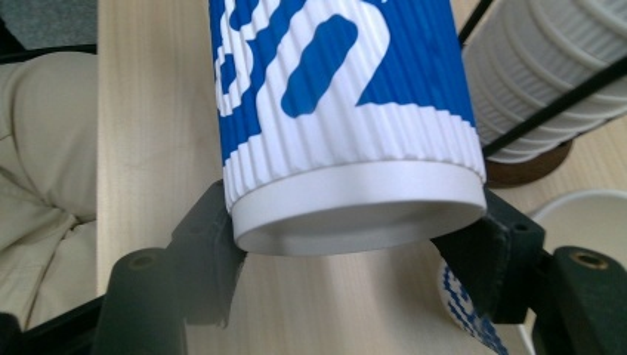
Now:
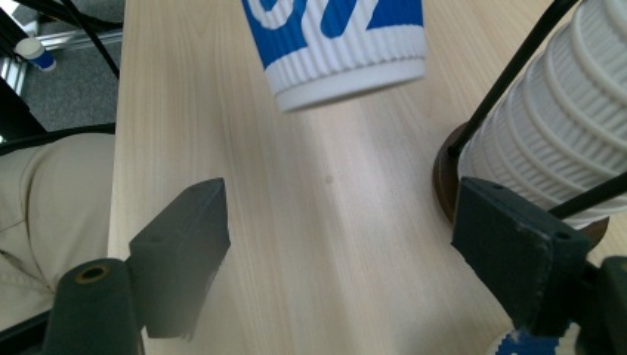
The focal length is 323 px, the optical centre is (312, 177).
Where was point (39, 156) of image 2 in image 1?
[18, 73]
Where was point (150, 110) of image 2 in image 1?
[133, 24]
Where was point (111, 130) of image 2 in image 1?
[94, 54]
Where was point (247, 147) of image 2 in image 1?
hidden
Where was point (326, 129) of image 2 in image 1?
hidden
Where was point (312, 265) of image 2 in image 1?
hidden
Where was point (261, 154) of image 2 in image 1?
hidden
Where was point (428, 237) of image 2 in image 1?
hidden
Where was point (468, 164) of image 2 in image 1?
hidden
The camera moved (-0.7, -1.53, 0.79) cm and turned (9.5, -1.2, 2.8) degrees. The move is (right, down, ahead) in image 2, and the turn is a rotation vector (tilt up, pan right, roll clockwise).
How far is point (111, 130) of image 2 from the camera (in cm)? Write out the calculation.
Same point in image 1: (94, 54)
Lens distortion: small
With the camera's turn undone = (94, 54) rotated by (-9.5, 1.2, -2.8) degrees = (109, 123)
Parallax in y = 123 - 130 = -7 px, too small to triangulate
Estimated depth ≈ 42.1 cm
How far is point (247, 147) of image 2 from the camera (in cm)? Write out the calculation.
Same point in image 1: hidden, so can't triangulate
Estimated depth ≈ 23.7 cm
